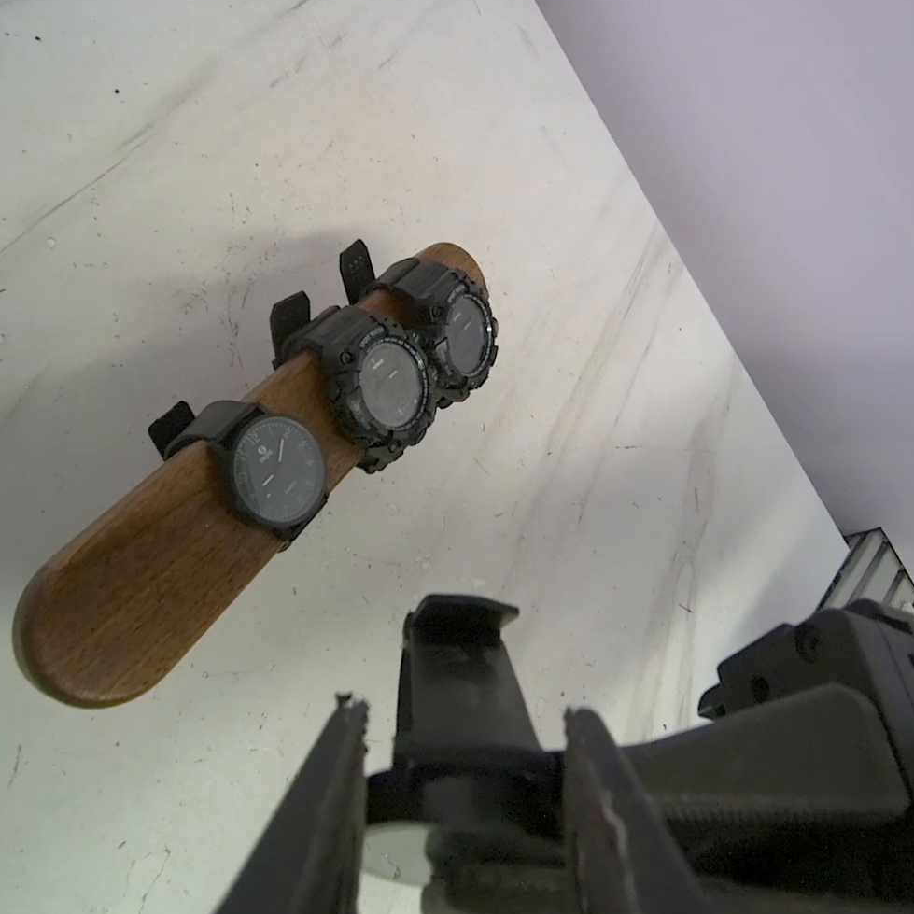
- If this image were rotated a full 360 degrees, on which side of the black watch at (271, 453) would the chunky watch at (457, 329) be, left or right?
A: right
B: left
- A: right
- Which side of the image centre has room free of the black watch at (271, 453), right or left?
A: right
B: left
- A: right
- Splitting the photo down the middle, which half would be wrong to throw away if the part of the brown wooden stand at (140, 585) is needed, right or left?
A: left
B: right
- A: left
